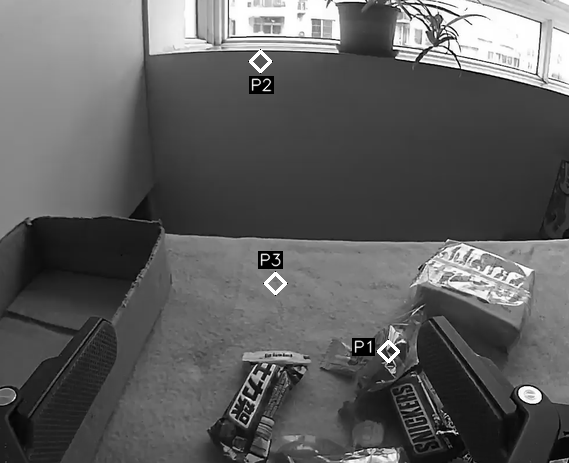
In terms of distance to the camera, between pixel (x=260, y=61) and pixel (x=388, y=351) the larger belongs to pixel (x=260, y=61).
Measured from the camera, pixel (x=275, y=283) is 13.2 inches away.
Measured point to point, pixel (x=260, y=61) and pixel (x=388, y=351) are 26.2 inches apart.
